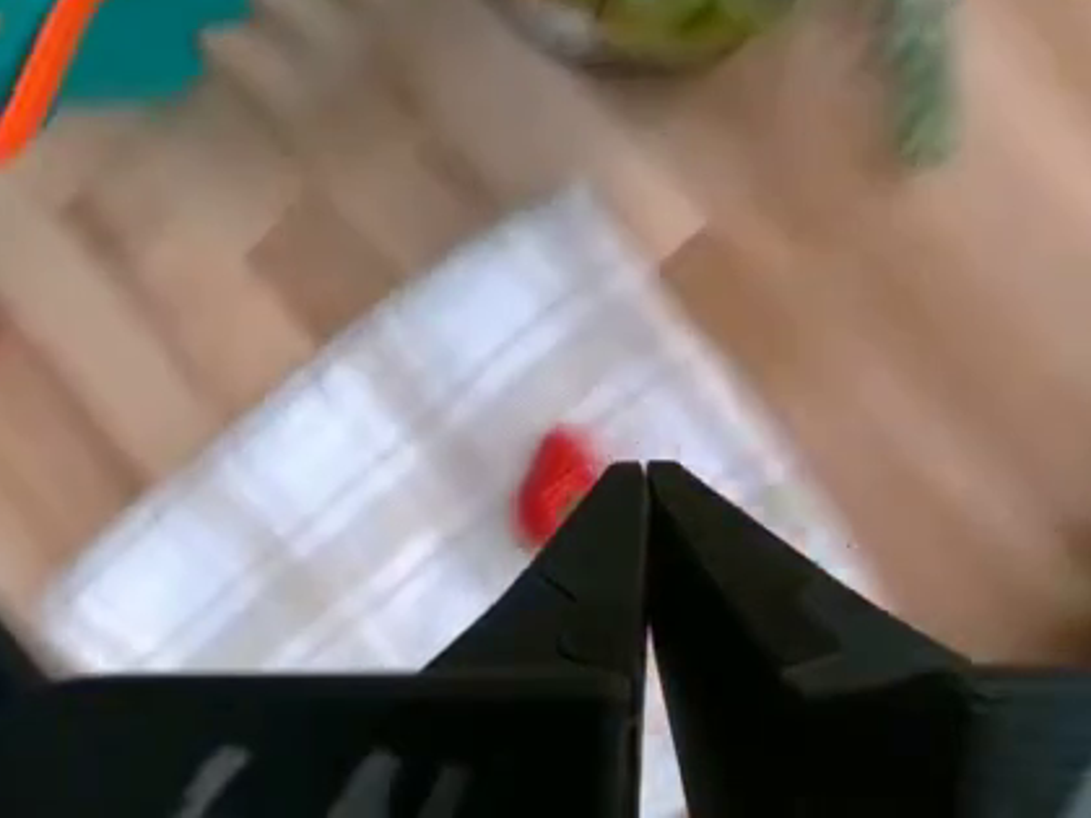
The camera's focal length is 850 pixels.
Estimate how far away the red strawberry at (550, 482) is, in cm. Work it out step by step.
Real size ≈ 3.5 cm
Edges: (518, 524), (584, 440)
Apparent size = √((584 - 518)² + (524 - 440)²) = 107 px
Distance from the camera = focal length · real size / apparent size = 850 · 3.5 / 107 = 27.8 cm
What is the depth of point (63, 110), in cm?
30.8
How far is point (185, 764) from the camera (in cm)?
3.6
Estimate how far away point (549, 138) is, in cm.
27.7
